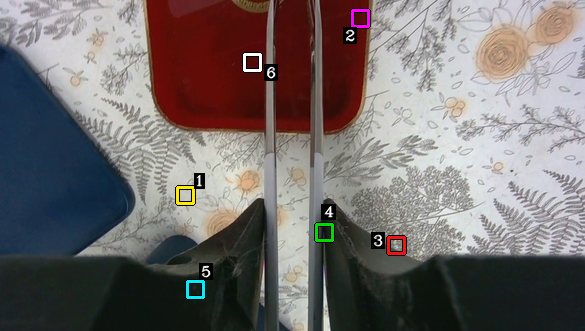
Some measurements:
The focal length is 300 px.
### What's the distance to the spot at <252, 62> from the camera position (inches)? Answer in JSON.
{"value_in": 9.6}

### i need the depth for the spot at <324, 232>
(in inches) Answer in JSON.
{"value_in": 5.1}

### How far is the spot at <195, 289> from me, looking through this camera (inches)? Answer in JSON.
{"value_in": 1.9}

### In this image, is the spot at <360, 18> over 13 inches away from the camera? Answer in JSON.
{"value": false}

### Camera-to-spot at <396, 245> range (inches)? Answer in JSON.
{"value_in": 11.1}

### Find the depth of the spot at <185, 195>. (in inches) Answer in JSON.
{"value_in": 11.0}

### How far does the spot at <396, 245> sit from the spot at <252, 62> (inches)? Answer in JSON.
{"value_in": 8.3}

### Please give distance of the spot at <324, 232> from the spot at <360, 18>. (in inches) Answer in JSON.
{"value_in": 6.9}

